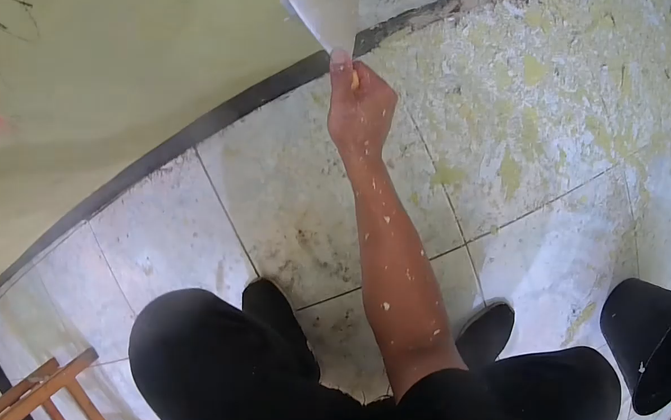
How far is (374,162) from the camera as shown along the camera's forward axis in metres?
0.366

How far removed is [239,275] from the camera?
2.203ft

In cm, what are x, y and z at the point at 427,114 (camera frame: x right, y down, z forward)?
(16.2, -16.4, 56.8)

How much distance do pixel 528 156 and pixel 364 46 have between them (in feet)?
1.138

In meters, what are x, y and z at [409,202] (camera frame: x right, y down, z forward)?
(0.132, -0.014, 0.608)

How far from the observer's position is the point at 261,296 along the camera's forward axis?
64.3cm

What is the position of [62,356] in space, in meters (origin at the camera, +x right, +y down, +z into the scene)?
(-0.973, 0.543, 0.876)

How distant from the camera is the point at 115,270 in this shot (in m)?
0.731

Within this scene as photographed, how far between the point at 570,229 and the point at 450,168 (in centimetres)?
28.2

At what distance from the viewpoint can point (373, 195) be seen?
363mm

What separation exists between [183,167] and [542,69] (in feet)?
2.394

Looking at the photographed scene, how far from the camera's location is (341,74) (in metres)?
0.331

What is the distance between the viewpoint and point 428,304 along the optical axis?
35.3cm

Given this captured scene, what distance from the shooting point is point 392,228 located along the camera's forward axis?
362mm

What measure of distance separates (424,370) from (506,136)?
17.05 inches

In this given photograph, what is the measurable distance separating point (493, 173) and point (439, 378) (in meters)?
0.382

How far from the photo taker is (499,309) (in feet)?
1.948
